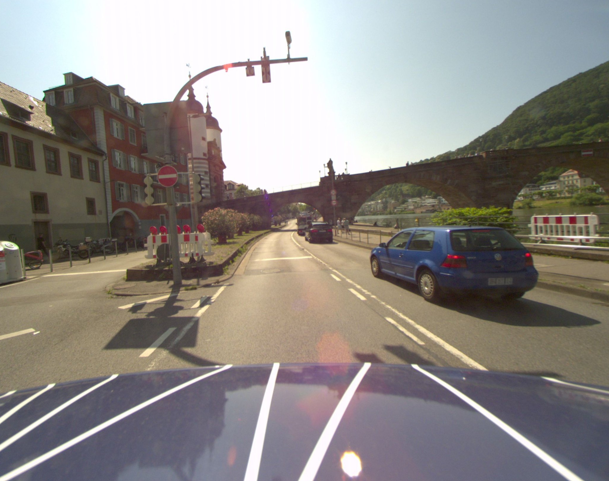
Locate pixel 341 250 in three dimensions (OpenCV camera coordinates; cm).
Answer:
(218, 62, 1707)

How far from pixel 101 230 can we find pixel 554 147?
6917 centimetres

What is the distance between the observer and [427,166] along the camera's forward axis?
5059 cm

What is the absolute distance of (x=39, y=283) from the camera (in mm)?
9054

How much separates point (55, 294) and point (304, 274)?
7731 mm

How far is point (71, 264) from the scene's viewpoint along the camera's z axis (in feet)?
49.9

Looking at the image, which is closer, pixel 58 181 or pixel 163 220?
pixel 58 181

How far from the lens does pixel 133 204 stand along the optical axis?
3084cm

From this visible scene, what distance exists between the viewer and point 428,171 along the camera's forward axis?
50612mm

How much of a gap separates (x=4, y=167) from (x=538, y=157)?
69931 millimetres

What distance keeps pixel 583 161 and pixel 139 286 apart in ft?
237

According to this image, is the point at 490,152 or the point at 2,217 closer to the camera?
the point at 2,217

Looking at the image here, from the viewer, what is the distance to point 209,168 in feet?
168

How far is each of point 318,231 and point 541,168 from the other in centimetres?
5073

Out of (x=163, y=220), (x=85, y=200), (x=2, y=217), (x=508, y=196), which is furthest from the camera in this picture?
(x=508, y=196)

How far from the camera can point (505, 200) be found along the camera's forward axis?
160ft

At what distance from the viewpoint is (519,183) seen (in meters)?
50.8

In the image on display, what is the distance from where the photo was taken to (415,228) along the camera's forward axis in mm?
18846

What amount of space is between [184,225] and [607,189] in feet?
260

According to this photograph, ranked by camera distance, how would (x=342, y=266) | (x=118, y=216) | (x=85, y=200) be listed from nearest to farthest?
1. (x=342, y=266)
2. (x=85, y=200)
3. (x=118, y=216)

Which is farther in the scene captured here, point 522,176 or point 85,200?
point 522,176

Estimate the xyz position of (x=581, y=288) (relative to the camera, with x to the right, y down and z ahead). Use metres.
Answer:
(5.84, 1.01, 6.46)

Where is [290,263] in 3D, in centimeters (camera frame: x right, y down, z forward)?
(-72, 104, 1233)
